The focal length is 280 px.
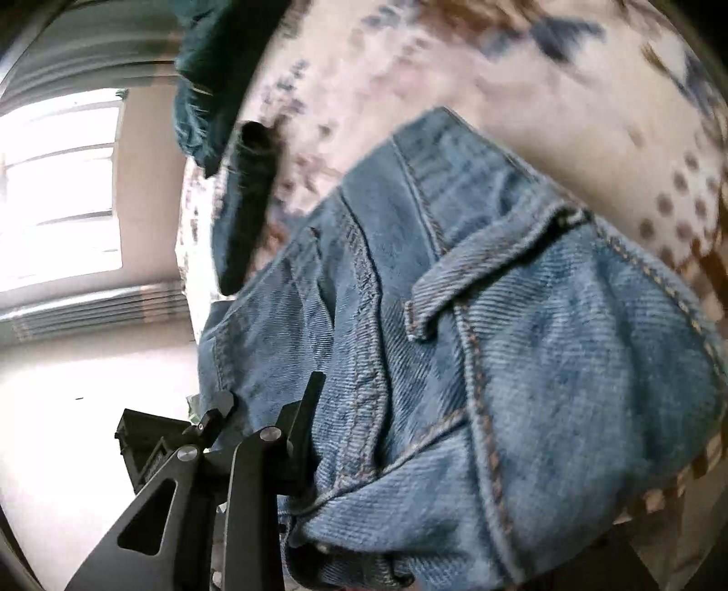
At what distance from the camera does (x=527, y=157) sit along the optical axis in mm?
130

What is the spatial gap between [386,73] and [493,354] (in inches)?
10.75

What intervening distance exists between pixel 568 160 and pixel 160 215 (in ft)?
6.68

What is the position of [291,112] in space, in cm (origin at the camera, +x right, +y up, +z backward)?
(-10.7, 30.2, -34.3)

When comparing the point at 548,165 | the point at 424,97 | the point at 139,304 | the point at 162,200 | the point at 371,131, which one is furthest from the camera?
the point at 139,304

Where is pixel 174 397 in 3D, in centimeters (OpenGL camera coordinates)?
(-145.4, -67.7, -174.7)

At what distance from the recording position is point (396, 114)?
0.658ft

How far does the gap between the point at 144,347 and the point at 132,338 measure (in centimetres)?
15.5

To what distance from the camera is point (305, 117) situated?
31.5 cm

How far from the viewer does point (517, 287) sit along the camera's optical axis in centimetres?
6.7

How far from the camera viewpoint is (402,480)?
0.06 metres

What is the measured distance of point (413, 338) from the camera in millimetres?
84

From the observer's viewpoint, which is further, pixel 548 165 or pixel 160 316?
pixel 160 316

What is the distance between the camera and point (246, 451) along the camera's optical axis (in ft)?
0.23

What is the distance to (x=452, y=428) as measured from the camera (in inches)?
2.46

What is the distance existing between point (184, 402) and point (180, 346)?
20.72 inches

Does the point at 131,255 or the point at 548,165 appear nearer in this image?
the point at 548,165

